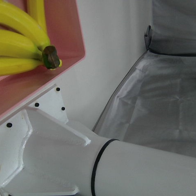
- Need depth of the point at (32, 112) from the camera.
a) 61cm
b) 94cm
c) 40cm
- c
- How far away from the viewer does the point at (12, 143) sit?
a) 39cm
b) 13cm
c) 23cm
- a
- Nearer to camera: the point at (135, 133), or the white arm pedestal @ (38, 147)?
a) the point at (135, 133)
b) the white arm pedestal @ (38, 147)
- b
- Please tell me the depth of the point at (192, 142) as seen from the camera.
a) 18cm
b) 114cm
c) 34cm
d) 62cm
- d
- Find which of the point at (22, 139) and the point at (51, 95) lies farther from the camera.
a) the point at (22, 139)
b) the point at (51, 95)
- b
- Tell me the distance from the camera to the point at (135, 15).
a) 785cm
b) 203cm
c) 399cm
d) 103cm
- d
